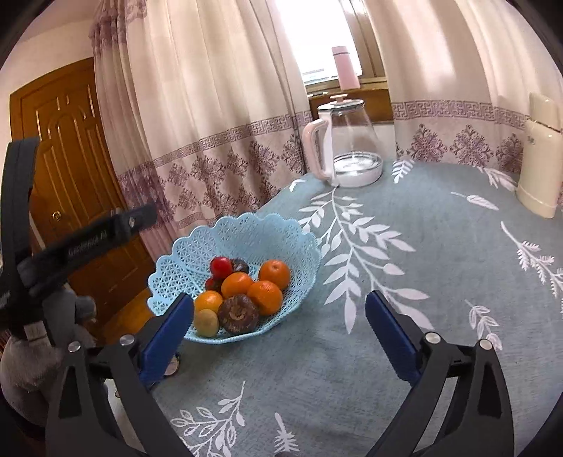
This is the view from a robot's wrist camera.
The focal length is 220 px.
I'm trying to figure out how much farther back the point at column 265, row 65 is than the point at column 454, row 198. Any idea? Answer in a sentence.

The gap is 23.6 cm.

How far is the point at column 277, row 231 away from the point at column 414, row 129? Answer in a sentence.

It comes to 49.6 cm.

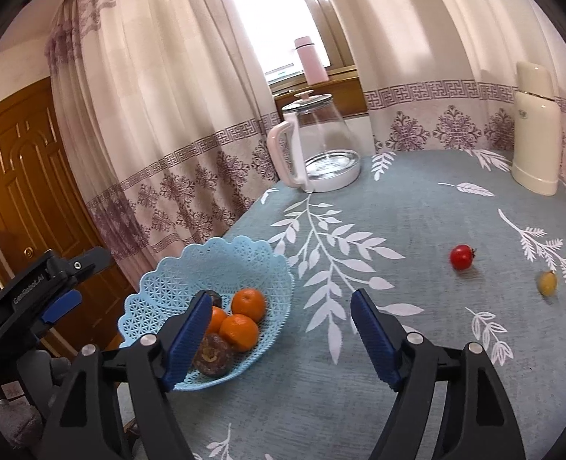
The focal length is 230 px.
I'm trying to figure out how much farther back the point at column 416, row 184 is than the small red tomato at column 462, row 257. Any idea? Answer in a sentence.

The gap is 17.4 cm.

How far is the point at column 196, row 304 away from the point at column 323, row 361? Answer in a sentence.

It comes to 14.4 cm.

